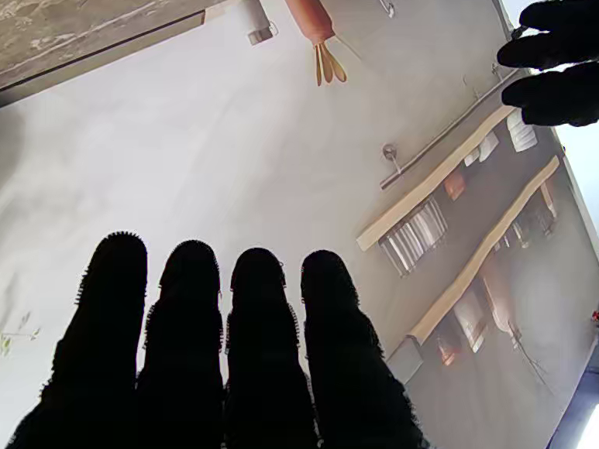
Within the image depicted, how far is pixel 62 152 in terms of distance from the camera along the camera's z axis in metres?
0.503

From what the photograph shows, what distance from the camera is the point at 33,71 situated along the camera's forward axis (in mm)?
413

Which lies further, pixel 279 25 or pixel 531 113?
pixel 279 25

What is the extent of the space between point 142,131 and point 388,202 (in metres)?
0.446

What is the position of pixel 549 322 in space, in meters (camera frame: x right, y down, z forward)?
(0.598, 0.233, 1.066)

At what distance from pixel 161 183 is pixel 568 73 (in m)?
0.477

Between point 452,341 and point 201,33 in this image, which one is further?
point 452,341

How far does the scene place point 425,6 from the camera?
88.0 cm

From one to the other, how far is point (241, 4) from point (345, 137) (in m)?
0.278

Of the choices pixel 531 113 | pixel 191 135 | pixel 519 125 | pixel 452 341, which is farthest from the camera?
pixel 519 125

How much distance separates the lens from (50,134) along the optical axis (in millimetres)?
495

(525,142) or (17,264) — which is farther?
(525,142)

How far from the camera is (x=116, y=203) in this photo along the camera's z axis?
0.540 m

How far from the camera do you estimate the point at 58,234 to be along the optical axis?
49.9 cm

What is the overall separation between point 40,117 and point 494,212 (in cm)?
89.5

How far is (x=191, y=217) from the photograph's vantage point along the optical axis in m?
0.593

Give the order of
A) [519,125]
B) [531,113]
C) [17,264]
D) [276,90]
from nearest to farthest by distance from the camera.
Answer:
1. [531,113]
2. [17,264]
3. [276,90]
4. [519,125]

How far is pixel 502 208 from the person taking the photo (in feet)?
3.263

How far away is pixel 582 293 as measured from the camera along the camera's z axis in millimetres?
1168

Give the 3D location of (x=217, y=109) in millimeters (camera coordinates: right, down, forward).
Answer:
(-125, -174, 624)

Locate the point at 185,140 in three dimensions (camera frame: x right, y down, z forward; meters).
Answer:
(-0.165, -0.121, 0.595)

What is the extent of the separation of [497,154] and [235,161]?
0.662 meters

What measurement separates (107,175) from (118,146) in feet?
0.137
